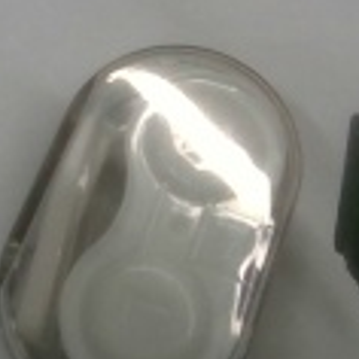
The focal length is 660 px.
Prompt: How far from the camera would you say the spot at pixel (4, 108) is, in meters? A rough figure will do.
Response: 0.13 meters.

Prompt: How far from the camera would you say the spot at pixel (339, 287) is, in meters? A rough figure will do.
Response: 0.12 meters.

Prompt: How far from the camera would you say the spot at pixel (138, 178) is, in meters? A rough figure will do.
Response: 0.11 meters.

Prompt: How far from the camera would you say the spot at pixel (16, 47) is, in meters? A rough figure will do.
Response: 0.13 meters.

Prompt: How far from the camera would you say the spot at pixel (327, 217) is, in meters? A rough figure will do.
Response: 0.13 meters.

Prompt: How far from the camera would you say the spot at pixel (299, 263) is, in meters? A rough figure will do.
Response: 0.12 meters.

